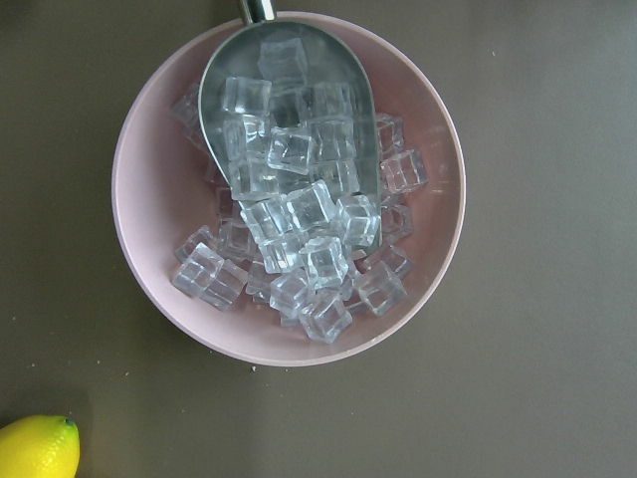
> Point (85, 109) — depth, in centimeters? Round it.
36 centimeters
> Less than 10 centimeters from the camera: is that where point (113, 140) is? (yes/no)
no
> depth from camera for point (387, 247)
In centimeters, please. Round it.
30 centimeters
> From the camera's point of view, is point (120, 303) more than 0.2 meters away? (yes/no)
yes
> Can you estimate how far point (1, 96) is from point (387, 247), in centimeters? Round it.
32 centimeters
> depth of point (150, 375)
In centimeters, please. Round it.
36 centimeters
